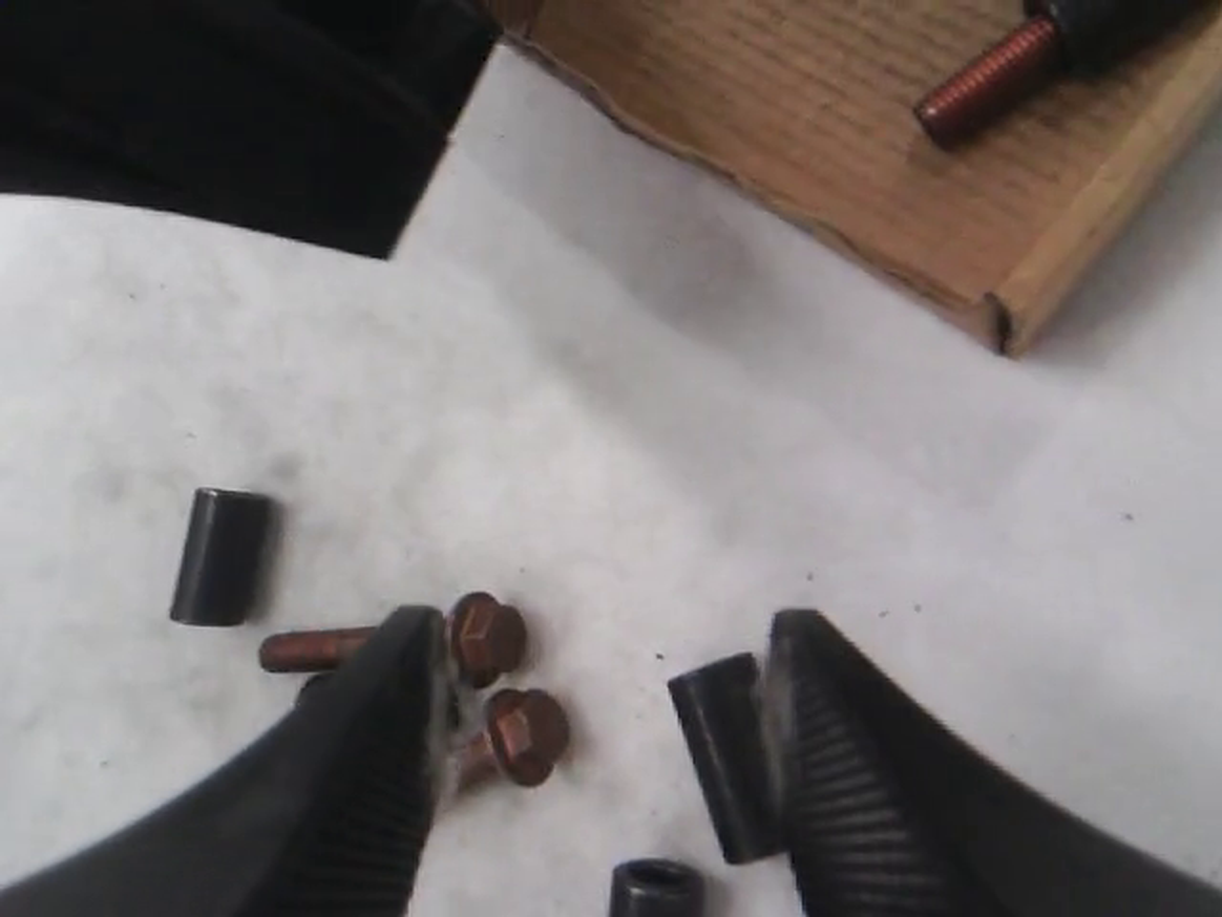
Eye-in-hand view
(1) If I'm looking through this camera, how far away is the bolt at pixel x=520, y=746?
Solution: 19.1 centimetres
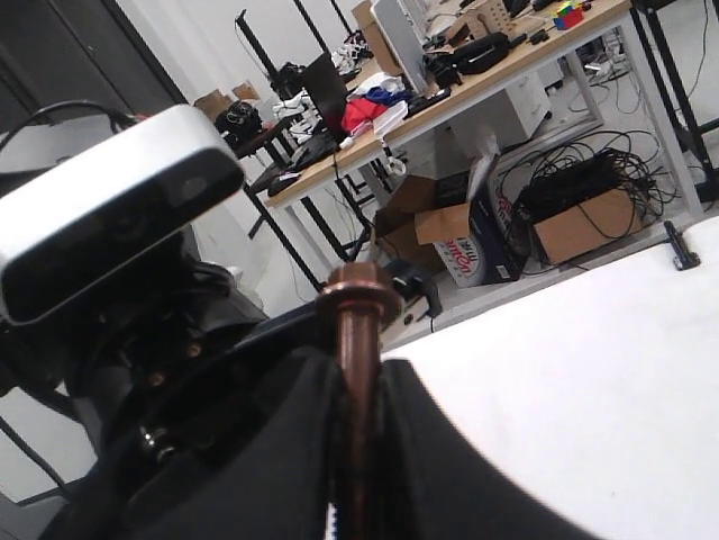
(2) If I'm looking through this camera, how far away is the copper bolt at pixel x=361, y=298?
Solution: 11.1 centimetres
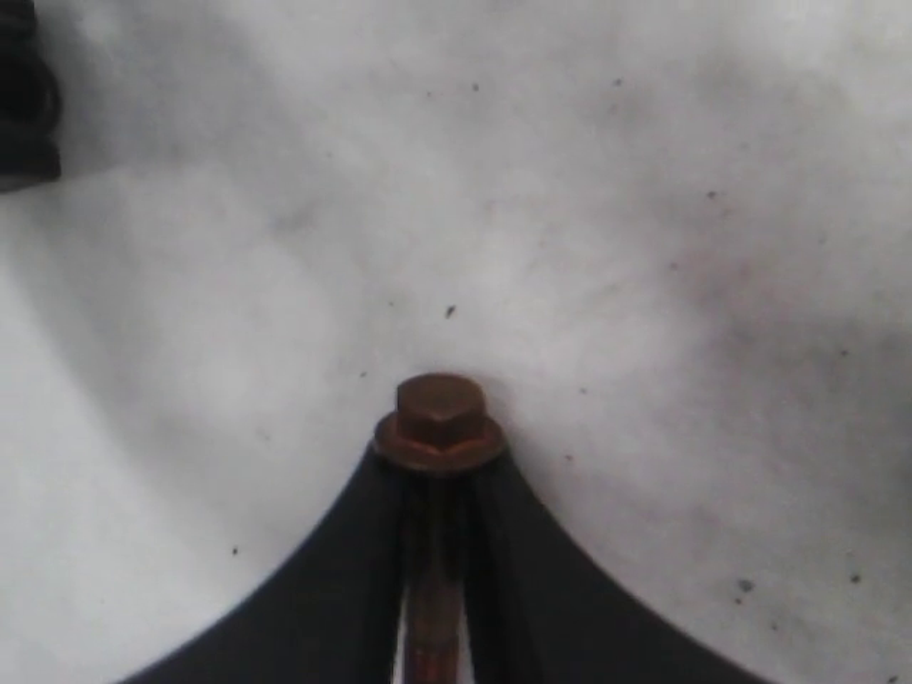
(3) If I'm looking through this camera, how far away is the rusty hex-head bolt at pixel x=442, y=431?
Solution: 10.4 centimetres
